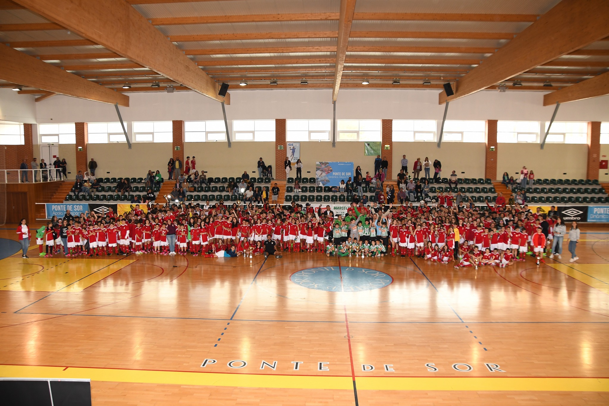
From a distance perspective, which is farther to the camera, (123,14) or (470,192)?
(470,192)

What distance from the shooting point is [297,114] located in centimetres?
2855

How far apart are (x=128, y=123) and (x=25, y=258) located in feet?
52.6

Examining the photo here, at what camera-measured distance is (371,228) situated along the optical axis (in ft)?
58.7

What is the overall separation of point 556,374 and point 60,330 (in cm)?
1136

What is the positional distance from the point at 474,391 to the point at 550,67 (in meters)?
20.8

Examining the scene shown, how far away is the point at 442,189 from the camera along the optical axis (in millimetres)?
27266

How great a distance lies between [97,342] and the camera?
8.88 m

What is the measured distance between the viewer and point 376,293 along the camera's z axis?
12.3 m

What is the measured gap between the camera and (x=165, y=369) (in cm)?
770

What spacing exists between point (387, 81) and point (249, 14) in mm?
13613

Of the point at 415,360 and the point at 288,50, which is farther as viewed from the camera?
the point at 288,50

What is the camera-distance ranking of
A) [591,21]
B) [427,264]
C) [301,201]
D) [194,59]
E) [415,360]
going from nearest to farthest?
[415,360] → [591,21] → [427,264] → [194,59] → [301,201]

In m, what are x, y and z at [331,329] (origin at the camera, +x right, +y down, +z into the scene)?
(0.69, 3.21, 9.64)

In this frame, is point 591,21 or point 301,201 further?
point 301,201

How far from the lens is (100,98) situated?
25266mm

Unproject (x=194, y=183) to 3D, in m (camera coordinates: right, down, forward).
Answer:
(-8.18, -1.48, 28.09)

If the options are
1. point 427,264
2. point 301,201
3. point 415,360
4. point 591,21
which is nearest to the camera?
point 415,360

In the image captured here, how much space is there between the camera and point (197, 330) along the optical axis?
9.55 metres

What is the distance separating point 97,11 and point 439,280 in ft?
46.3

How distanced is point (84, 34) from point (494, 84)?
17440 millimetres

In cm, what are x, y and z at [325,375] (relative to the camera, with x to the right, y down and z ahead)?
(42, 342, 749)

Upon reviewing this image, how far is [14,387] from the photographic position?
485 cm
